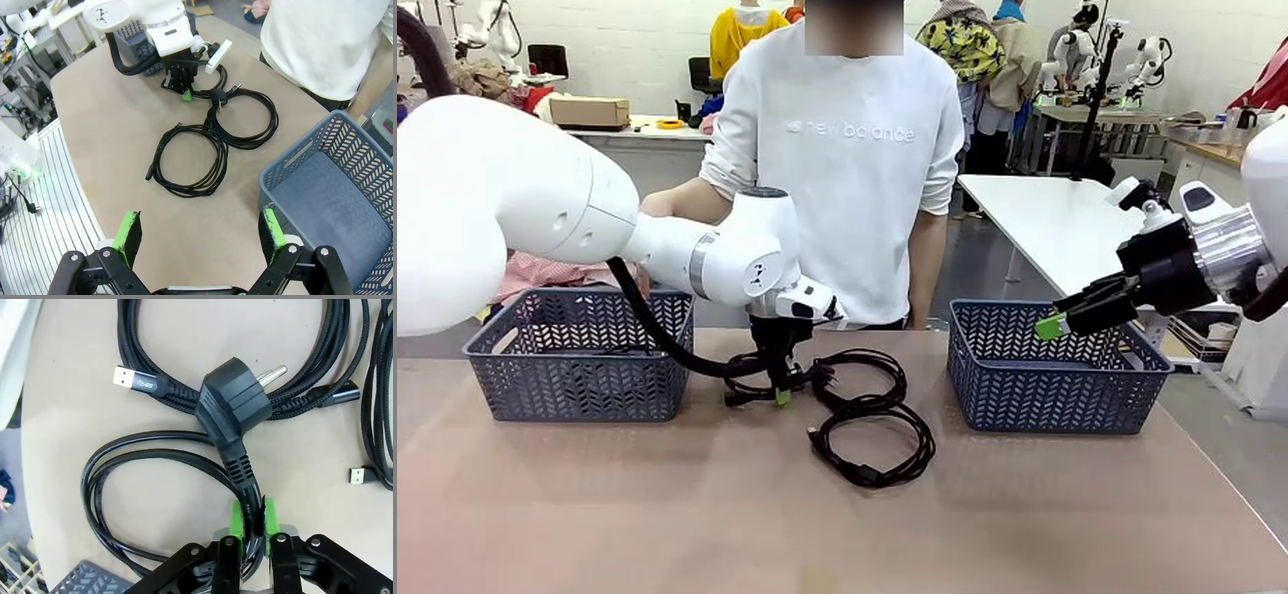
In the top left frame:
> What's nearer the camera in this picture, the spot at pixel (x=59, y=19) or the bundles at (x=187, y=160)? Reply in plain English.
Between the spot at pixel (x=59, y=19) and the bundles at (x=187, y=160), the one that comes first in depth is the bundles at (x=187, y=160).
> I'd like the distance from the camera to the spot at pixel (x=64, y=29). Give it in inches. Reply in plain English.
The camera sees the spot at pixel (x=64, y=29) at a depth of 82.5 in.
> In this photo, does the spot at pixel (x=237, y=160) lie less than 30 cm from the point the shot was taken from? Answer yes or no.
No.
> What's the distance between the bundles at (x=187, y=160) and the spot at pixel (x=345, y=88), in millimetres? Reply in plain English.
The bundles at (x=187, y=160) and the spot at pixel (x=345, y=88) are 447 mm apart.
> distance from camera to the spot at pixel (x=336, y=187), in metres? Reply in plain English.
Relative to the camera, the spot at pixel (x=336, y=187) sits at a depth of 0.395 m.
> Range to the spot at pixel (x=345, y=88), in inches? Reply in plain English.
From the viewpoint of this photo, the spot at pixel (x=345, y=88) is 18.6 in away.
